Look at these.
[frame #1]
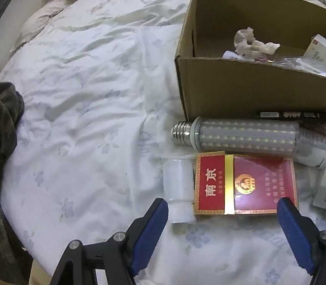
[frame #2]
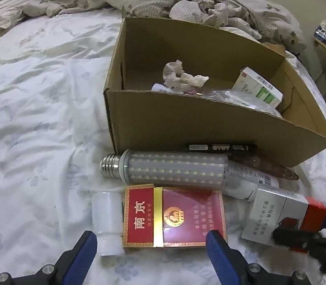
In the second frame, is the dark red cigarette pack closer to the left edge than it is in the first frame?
yes
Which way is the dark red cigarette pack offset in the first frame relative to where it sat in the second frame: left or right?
right
